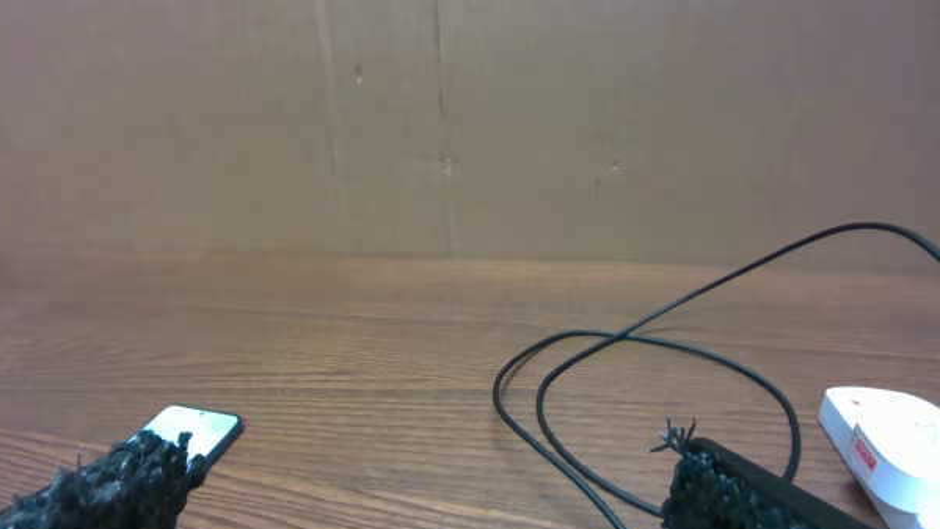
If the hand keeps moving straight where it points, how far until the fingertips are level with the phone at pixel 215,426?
around 8.8 inches
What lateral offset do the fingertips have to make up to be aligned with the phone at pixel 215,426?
left: 6.4 inches
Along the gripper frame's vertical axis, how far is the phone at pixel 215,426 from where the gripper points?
down: 7.2 inches
